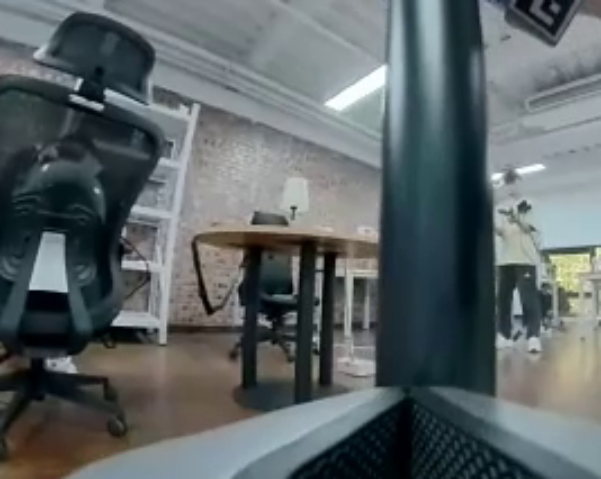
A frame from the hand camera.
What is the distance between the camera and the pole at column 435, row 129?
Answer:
5.1in
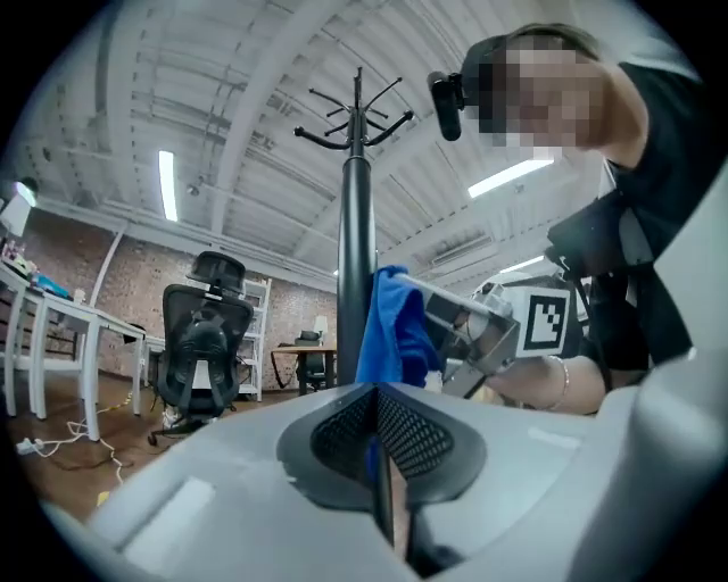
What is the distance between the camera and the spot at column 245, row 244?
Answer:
103.8in
